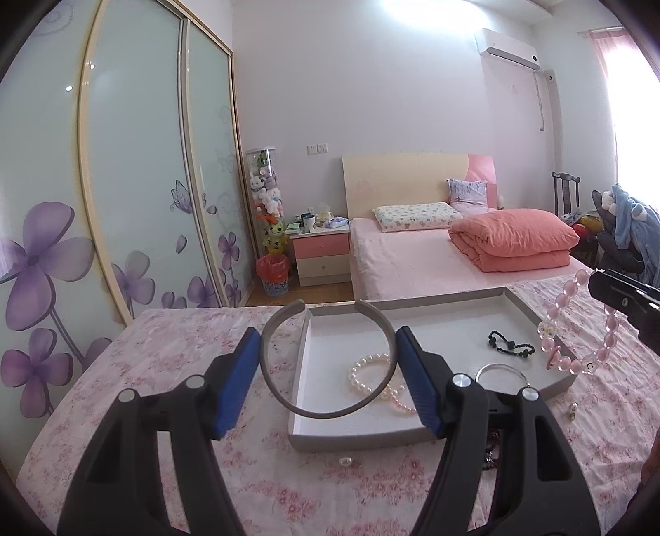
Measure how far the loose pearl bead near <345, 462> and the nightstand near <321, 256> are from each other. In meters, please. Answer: 1.8 m
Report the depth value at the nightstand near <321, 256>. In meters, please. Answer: 2.0 m
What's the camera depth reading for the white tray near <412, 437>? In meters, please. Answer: 0.2 m
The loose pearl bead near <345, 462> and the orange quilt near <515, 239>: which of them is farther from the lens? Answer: the orange quilt
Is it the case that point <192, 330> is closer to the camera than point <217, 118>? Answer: yes
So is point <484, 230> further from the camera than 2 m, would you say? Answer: no
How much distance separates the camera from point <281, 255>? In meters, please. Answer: 2.1 m
